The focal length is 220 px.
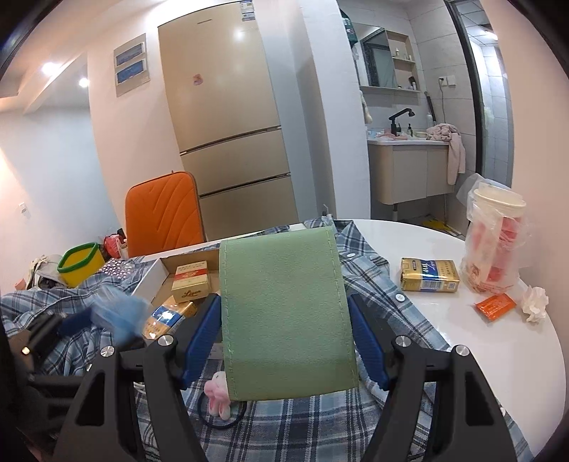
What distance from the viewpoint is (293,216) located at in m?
1.175

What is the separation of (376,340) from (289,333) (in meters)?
0.046

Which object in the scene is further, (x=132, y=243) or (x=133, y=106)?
(x=133, y=106)

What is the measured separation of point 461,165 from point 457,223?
0.588m

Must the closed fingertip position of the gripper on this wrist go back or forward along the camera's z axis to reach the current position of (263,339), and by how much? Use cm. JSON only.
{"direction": "back", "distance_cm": 2.5}

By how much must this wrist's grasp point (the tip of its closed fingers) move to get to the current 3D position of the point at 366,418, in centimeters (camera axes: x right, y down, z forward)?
(6.9, 11.7, 0.0)

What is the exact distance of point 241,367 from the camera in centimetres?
9.8

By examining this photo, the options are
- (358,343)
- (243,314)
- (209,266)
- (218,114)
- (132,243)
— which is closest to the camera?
(358,343)

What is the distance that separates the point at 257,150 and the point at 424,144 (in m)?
1.087

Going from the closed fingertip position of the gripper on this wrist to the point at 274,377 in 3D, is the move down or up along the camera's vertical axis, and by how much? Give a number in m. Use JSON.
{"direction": "down", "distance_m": 0.033}

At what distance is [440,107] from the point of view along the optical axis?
124.9cm

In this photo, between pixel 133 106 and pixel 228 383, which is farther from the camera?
pixel 133 106

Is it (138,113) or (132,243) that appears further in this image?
(138,113)

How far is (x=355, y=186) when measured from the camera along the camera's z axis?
1223 millimetres

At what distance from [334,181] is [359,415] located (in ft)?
3.892

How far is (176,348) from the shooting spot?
0.226ft

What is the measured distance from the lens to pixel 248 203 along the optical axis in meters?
1.107

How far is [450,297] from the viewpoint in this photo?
22.4 cm

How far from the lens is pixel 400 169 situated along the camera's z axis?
119.3cm

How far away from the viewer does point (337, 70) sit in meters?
0.899

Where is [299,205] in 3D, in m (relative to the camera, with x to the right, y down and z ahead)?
(0.117, -0.268, 1.722)

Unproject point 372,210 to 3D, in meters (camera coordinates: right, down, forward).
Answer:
(0.715, -0.240, 1.673)

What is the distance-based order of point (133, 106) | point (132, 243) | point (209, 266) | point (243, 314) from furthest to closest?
point (133, 106) → point (132, 243) → point (209, 266) → point (243, 314)

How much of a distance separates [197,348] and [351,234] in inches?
14.06

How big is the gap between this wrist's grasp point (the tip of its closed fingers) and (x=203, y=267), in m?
0.247

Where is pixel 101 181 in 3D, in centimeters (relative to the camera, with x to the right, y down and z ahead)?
(-269.7, -85.3, 229.0)

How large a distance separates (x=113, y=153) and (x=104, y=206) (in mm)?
1750
